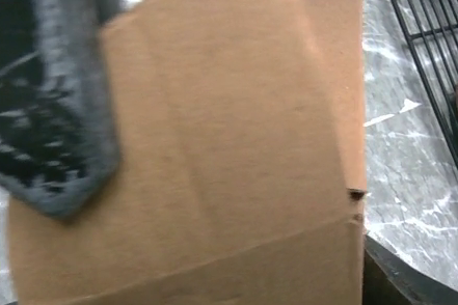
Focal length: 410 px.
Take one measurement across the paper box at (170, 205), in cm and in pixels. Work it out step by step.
Actual size ≈ 5.2 cm
Edges: (9, 205), (359, 205)
Size in the image = 359 − 9 = 350 px
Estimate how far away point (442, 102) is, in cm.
38.7
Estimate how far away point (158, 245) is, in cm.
6.2
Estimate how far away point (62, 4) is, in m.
0.042
